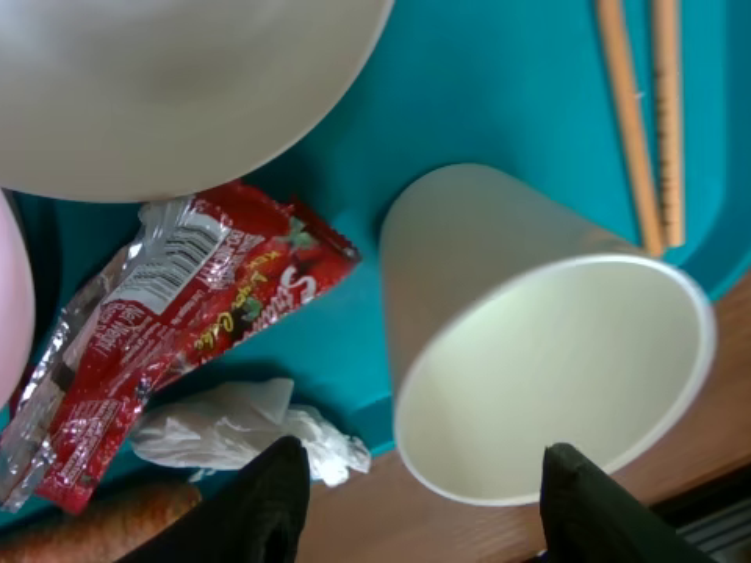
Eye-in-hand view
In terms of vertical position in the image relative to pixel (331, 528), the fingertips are further up.
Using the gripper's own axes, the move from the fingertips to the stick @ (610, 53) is 6.0cm to the right, 6.7cm up and 10.8cm forward.
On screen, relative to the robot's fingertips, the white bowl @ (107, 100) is higher.
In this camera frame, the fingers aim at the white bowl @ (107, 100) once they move up.
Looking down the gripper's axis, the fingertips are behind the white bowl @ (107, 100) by 6.3cm.
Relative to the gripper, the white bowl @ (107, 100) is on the left.
